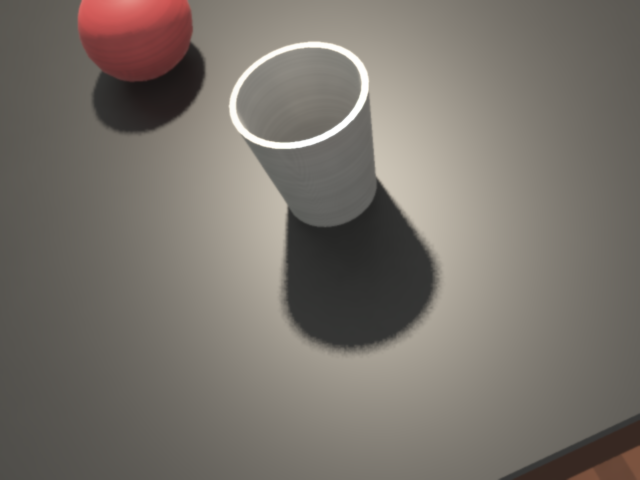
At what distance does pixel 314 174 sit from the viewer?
636 mm

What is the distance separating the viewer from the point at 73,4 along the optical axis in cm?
84.8

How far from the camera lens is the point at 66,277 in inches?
27.67

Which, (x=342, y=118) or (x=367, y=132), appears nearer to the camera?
(x=367, y=132)

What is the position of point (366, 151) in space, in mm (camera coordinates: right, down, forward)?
(24, -46, 650)

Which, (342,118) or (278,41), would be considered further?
(278,41)

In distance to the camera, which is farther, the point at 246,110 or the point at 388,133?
the point at 388,133

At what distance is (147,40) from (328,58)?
13.7cm

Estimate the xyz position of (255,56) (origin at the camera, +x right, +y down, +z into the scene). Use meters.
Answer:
(-0.040, -0.114, 0.776)

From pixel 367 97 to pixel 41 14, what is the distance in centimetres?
31.7

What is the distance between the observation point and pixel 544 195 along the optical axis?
662 millimetres

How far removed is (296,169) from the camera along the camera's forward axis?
0.632 meters

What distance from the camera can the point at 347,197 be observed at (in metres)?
0.663

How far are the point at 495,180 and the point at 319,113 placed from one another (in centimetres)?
10.3

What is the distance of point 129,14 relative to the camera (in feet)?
2.413

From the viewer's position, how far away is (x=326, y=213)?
0.670 m

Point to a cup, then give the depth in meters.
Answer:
(304, 111), 0.685 meters

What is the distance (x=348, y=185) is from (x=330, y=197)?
0.038 ft
